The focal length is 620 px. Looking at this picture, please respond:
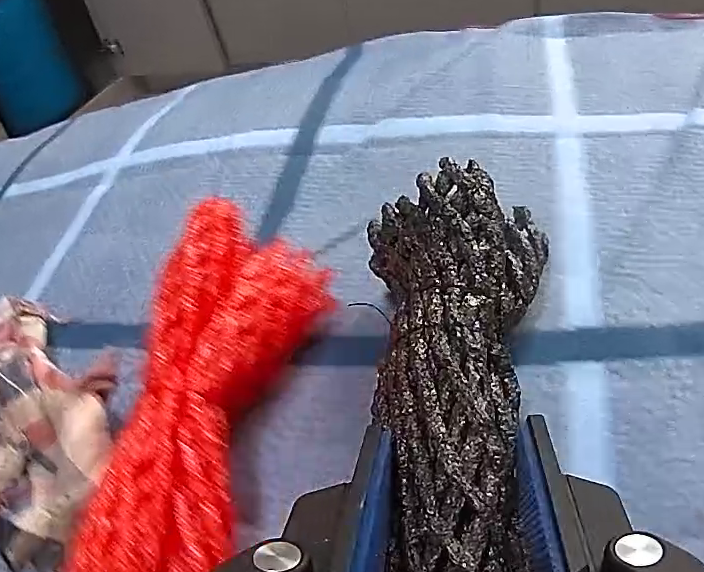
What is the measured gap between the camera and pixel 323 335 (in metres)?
0.176

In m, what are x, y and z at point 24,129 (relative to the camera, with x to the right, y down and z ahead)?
(-0.964, -0.442, 1.575)

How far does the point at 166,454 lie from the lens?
13.1cm

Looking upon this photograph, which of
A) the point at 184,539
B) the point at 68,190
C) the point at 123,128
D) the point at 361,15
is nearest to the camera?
the point at 184,539

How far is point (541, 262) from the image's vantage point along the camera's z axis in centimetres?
15.5

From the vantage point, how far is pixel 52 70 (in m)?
1.585

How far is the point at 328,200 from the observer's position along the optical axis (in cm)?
21.9

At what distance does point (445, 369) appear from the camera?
12.1 cm

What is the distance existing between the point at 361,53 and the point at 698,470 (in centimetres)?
25.4

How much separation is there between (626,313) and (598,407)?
0.030 meters

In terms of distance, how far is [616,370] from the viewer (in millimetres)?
141

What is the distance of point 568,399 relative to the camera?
140 millimetres

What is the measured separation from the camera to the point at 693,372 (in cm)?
13.3

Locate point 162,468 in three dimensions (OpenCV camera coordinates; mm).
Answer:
(-43, 40, 129)

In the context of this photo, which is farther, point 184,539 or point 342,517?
point 184,539

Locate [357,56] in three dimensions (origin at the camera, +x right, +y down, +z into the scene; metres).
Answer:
(0.000, -0.116, 0.299)

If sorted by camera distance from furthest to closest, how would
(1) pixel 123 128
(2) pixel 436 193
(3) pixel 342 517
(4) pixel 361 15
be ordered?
1. (4) pixel 361 15
2. (1) pixel 123 128
3. (2) pixel 436 193
4. (3) pixel 342 517

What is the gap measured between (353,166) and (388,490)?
149mm

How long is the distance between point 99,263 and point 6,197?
5.64 inches

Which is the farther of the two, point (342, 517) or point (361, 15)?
point (361, 15)

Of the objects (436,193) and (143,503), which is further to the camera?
(436,193)

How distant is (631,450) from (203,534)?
9.7cm

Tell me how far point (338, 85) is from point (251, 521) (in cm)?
19.9
